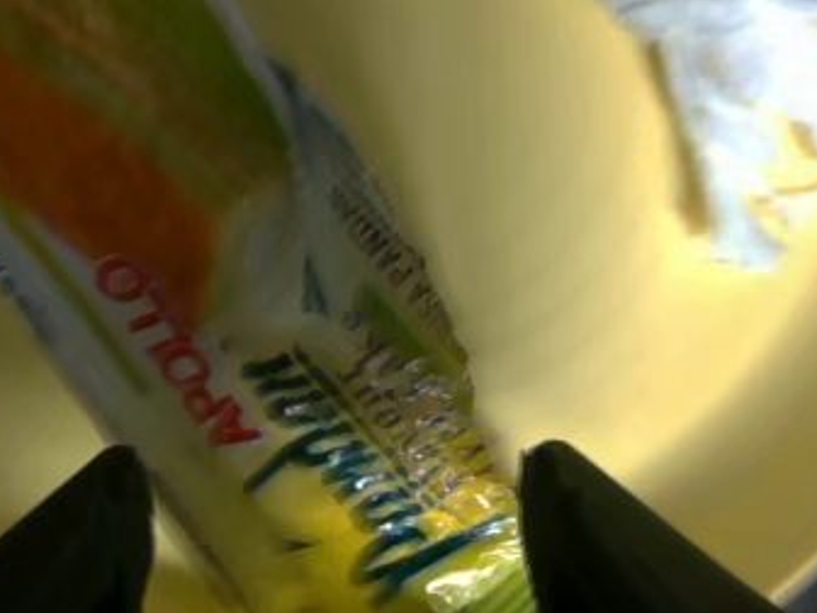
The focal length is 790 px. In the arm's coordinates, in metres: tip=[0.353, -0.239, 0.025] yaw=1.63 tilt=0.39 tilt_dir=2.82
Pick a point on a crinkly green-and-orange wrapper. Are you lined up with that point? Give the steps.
Crinkly green-and-orange wrapper: at (10, 13)
Going straight down, the gripper lands at: (305, 441)
Offset right in the picture ≈ -0.039 m
Offset up in the picture ≈ 0.057 m
Picture right, in the arm's axes = (cos(yaw), sin(yaw)) = (cos(1.63), sin(1.63)) = (-0.059, 0.998)
Picture up, in the arm's axes = (-sin(yaw), cos(yaw)) = (-0.998, -0.059)
Move = offset right · picture right + offset up · picture up = -0.039 · (-0.059, 0.998) + 0.057 · (-0.998, -0.059) = (-0.055, -0.042) m
Target = tip + move = (0.353, -0.239) + (-0.055, -0.042) = (0.298, -0.281) m
Distance to move = √((-0.055)² + (-0.042)²) = 0.069 m
Lined up (within 0.02 m)? 0.069 ≥ 0.02, so no
